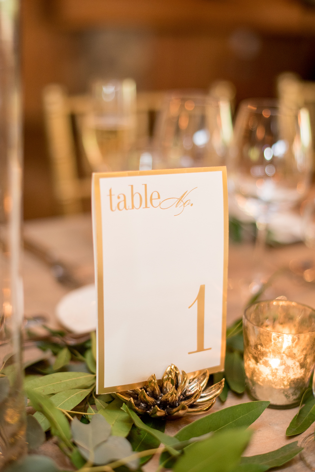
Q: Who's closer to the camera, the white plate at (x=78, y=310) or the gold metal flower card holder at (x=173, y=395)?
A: The gold metal flower card holder.
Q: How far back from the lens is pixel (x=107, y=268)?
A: 47.2 centimetres.
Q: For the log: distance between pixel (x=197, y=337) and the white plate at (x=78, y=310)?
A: 18.3 centimetres.
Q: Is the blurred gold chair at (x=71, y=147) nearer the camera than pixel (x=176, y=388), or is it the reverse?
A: Pixel (x=176, y=388).
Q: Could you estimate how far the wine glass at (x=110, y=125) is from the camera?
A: 106.5 centimetres.
